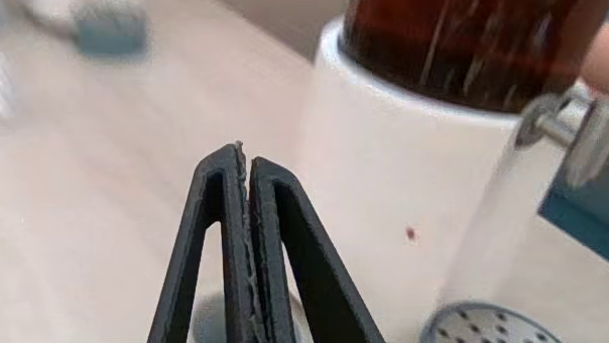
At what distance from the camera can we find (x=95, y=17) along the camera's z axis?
1.069 m

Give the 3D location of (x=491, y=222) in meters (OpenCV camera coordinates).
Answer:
(0.143, 0.041, 0.551)

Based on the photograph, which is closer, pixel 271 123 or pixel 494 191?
pixel 494 191

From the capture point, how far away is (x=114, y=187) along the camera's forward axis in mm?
750

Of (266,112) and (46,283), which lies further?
(266,112)

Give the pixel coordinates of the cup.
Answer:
(207, 332)

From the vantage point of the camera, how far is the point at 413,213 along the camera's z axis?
532 millimetres

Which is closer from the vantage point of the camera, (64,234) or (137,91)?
(64,234)

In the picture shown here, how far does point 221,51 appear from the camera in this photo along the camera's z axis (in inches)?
45.72

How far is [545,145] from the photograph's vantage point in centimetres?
54.0

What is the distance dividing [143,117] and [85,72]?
177 mm

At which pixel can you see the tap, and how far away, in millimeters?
[583, 128], 481 millimeters

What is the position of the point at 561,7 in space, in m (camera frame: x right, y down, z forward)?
(0.167, -0.109, 0.481)

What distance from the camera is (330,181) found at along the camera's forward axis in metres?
0.565

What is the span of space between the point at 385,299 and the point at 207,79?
0.594 m

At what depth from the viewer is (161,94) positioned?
3.228 ft

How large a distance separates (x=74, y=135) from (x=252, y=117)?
0.264m

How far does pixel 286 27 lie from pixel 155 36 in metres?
0.561

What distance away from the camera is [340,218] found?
0.565 m
